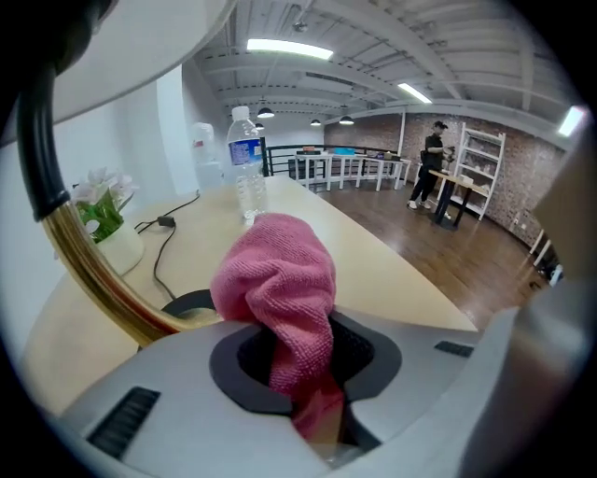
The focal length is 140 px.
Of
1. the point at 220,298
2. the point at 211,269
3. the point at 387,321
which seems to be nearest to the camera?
the point at 387,321

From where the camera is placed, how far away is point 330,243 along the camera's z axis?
0.227 m

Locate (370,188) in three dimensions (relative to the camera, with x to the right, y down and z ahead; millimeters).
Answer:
(1755, -1185, 3185)

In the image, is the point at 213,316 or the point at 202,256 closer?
the point at 213,316

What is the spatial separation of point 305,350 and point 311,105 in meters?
6.571

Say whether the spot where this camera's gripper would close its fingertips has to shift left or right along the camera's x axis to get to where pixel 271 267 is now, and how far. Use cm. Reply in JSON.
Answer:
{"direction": "left", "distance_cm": 2.4}

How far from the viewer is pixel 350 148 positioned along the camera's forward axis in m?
2.771

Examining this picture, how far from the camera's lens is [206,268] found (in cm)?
18.2

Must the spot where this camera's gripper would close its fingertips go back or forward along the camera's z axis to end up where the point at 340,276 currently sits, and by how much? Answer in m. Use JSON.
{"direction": "forward", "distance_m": 0.059}

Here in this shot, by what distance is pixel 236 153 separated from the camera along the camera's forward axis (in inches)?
8.80

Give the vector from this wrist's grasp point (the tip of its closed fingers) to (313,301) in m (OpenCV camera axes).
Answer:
(0.000, -0.015, -0.032)

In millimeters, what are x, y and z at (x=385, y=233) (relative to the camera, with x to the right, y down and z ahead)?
(1068, -24, 1599)

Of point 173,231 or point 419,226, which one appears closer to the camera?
point 173,231

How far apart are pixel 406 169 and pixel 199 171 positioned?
4.913 m

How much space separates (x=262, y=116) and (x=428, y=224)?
16.108 feet

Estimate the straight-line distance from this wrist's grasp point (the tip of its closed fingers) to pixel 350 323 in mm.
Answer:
42

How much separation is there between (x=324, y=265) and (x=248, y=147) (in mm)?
246

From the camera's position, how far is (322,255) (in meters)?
0.093

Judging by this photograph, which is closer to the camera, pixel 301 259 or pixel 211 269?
pixel 301 259

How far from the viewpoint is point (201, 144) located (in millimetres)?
1225

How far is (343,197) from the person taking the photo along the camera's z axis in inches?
105.00

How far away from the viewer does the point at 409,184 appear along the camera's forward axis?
362.2 centimetres

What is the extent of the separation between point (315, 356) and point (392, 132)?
5.722m

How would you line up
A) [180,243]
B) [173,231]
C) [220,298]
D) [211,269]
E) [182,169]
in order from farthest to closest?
[182,169] → [173,231] → [180,243] → [211,269] → [220,298]

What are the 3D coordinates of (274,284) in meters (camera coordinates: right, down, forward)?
(-0.014, 0.027, 0.074)

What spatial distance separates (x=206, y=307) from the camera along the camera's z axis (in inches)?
4.24

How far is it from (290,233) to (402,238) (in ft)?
6.179
